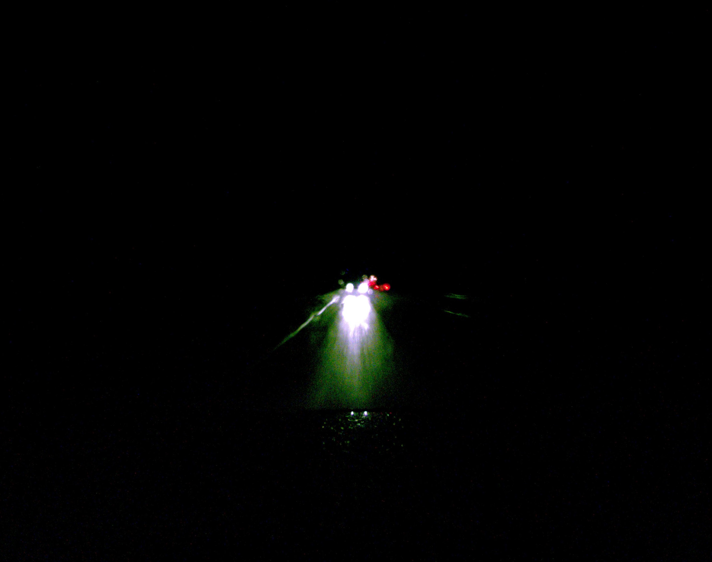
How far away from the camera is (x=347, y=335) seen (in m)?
7.81

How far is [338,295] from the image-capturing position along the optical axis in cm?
2586

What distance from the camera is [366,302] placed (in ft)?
63.4

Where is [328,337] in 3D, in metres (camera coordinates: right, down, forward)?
(-0.87, 1.62, 7.61)

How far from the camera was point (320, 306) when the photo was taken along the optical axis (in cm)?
1479

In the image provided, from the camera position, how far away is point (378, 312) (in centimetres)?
1280

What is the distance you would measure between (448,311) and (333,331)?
798 centimetres

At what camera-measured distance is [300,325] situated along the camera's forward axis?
8840mm

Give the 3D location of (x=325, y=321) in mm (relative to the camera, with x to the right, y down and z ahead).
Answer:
(-1307, 1572, 10360)

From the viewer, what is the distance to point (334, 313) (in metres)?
13.2

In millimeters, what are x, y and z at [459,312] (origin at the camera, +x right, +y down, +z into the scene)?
(5554, 1539, 13621)

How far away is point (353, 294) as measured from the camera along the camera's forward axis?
3124 centimetres

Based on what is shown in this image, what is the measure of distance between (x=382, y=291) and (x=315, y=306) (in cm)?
2086

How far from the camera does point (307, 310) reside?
40.7ft
